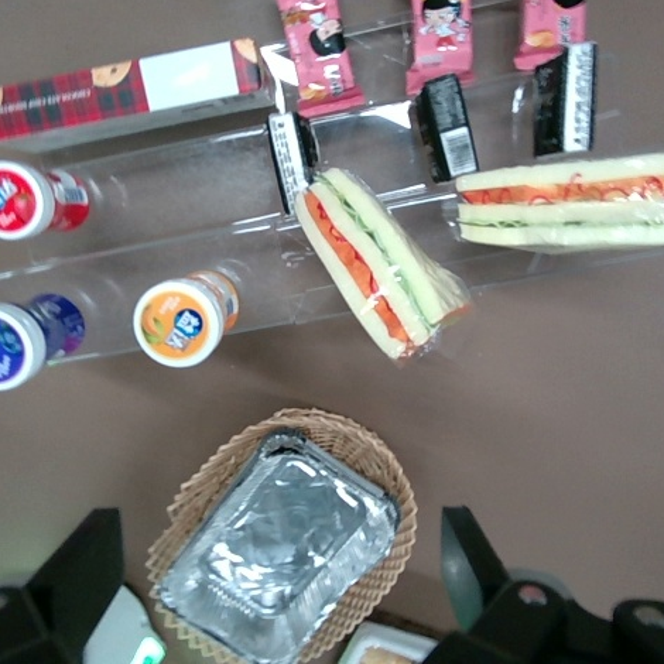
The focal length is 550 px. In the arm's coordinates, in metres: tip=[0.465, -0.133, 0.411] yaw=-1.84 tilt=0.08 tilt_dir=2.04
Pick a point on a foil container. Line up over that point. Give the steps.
Foil container: pixel (271, 544)
Spot straight below the gripper: (336, 304)
Gap right in the image ≈ -0.067 m
Gap up in the image ≈ -0.241 m
Image right, in the arm's axes = (cos(yaw), sin(yaw)) = (cos(-1.84), sin(-1.84)) = (-0.266, -0.964)
Image up, in the arm's axes = (-sin(yaw), cos(yaw)) = (0.964, -0.266)
Move = gap right * image right + gap up * image up = -0.067 * (-0.266, -0.964) + (-0.241) * (0.964, -0.266) = (-0.215, 0.129) m
New position = tip + move = (0.465, -0.133) + (-0.215, 0.129) = (0.250, -0.004) m
Distance to move = sqrt((-0.215)^2 + 0.129^2) = 0.251 m
Lined up before moving (within 0.02 m)? 0.251 >= 0.02, so no
